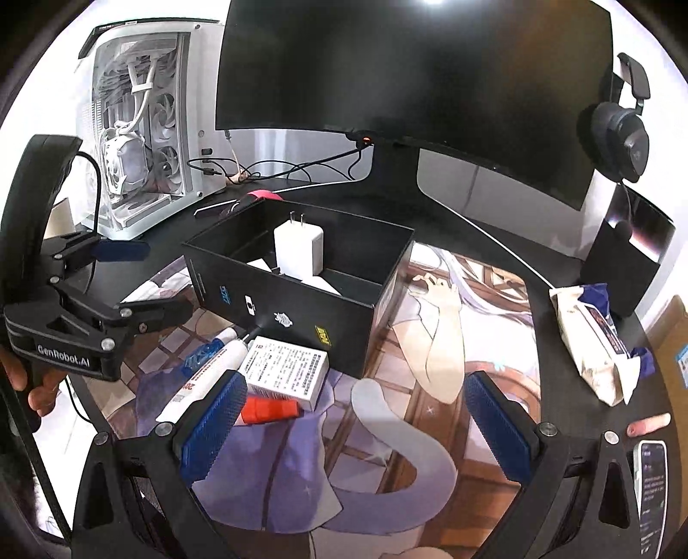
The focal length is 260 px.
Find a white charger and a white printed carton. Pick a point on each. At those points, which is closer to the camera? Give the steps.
White charger: at (297, 250), depth ≈ 24.9 cm
White printed carton: at (286, 370), depth ≈ 16.9 cm
Compare the depths: 16.9 < 24.9
Answer: white printed carton
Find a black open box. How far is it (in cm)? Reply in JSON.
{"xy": [301, 310], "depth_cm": 16.9}
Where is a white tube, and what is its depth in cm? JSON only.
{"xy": [202, 379], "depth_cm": 14.0}
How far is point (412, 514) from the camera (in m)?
0.12
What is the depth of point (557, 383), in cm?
19.3
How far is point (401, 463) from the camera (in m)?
0.14
